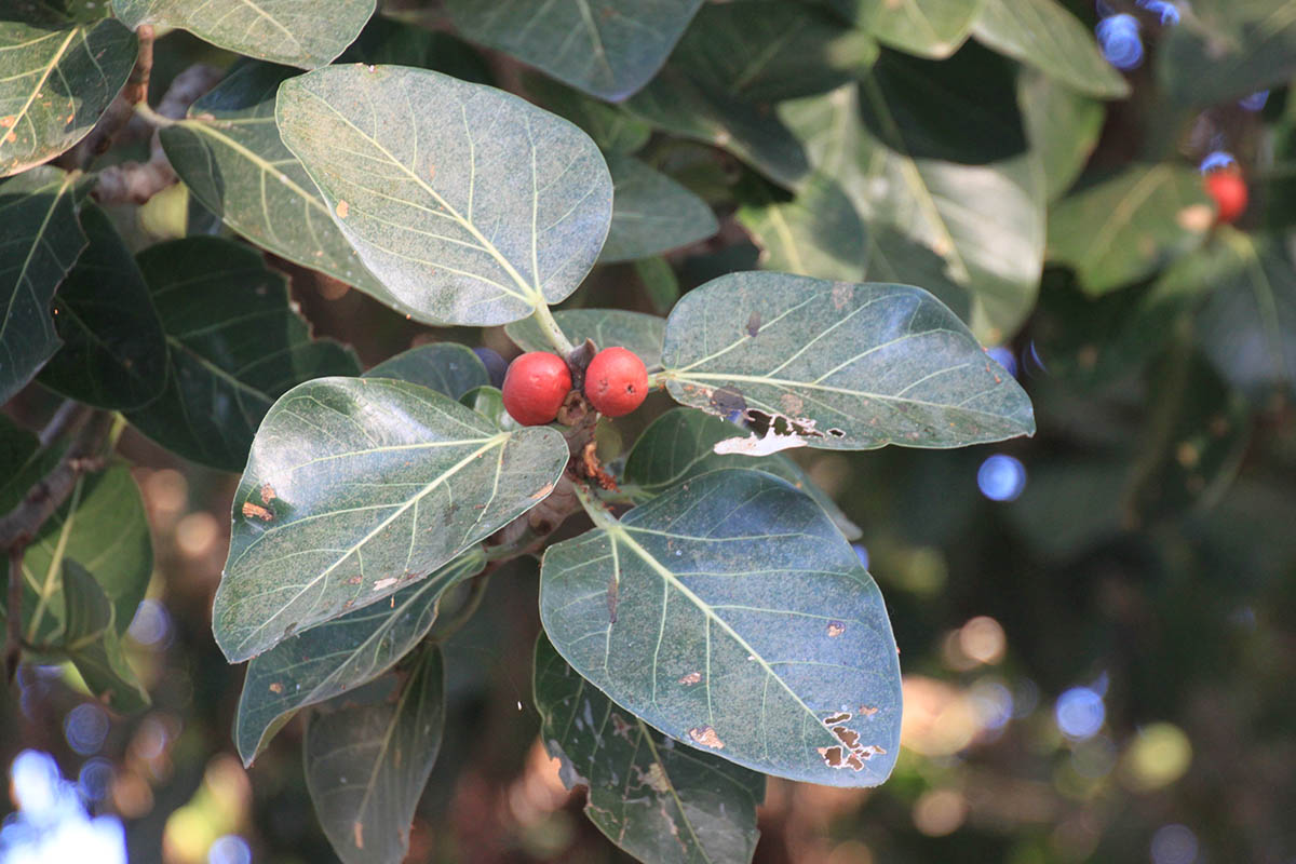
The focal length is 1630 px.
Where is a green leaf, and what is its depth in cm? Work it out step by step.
Position in the image: (840, 363)
Edge pixels: (666, 329), (1029, 402)
Size in pixels = √((1029 − 666)² + (402 − 329)²) = 370 px
Physical size ≈ 9.1 cm
Depth = focal length × physical size ÷ size in pixels = 1630 × 9.1 ÷ 370 = 40.1 cm
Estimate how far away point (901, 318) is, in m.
0.400
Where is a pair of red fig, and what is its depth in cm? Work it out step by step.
Position in the image: (555, 383)
Edge pixels: (504, 391), (647, 377)
Size in pixels = √((647 − 504)² + (391 − 377)²) = 144 px
Physical size ≈ 3.5 cm
Depth = focal length × physical size ÷ size in pixels = 1630 × 3.5 ÷ 144 = 39.6 cm
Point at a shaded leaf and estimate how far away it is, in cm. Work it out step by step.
Position in the image: (734, 628)
Edge pixels: (564, 541), (899, 723)
Size in pixels = √((899 − 564)² + (723 − 541)²) = 381 px
Physical size ≈ 9.0 cm
Depth = focal length × physical size ÷ size in pixels = 1630 × 9.0 ÷ 381 = 38.5 cm
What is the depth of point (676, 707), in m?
0.369
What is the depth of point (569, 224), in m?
0.411
